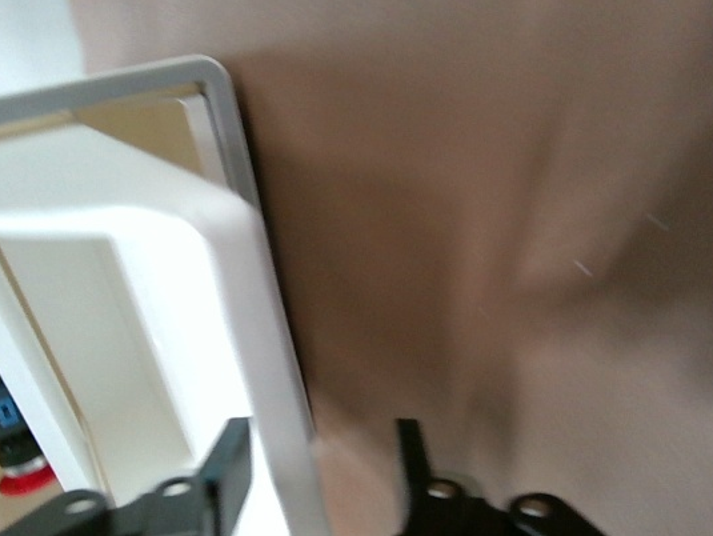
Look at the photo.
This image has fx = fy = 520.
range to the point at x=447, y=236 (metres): 0.19
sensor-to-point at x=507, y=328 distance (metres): 0.18
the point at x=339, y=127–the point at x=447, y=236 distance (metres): 0.07
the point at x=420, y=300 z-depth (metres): 0.21
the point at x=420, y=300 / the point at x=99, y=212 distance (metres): 0.13
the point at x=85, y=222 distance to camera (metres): 0.13
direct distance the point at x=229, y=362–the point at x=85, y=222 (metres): 0.05
